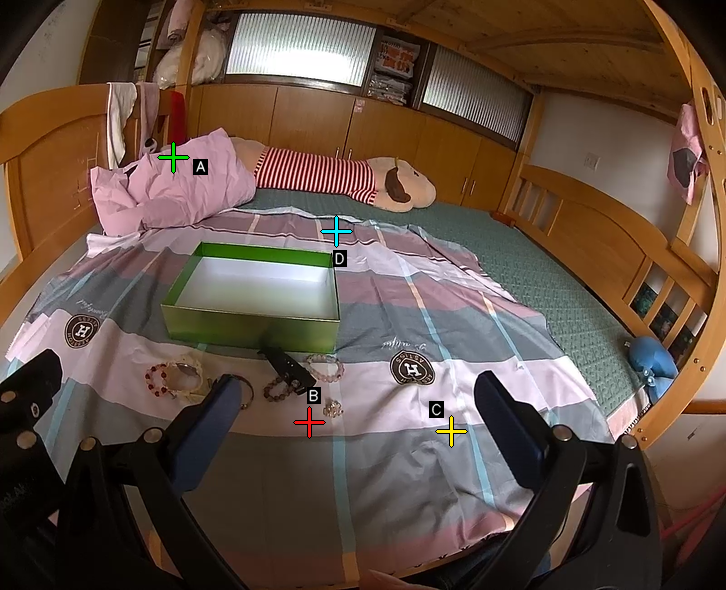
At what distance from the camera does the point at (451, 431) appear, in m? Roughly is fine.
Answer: Around 0.36m
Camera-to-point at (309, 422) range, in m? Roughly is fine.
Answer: Around 0.34m
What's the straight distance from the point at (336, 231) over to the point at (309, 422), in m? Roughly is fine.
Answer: Around 0.63m
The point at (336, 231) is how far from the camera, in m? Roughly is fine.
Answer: Around 0.85m
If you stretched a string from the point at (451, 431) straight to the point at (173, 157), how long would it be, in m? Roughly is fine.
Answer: Around 1.02m
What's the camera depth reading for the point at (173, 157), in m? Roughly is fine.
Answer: Around 0.67m
